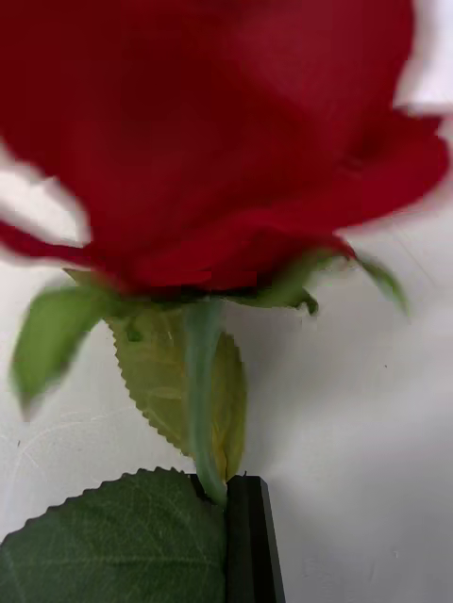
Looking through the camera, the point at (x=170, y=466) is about 0.109 metres away.
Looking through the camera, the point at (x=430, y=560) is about 0.108 metres away.
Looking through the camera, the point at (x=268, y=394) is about 0.120 metres away.
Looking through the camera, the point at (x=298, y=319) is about 0.127 metres away.
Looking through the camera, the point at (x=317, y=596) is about 0.104 metres away.
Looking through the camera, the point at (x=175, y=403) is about 0.109 metres away.
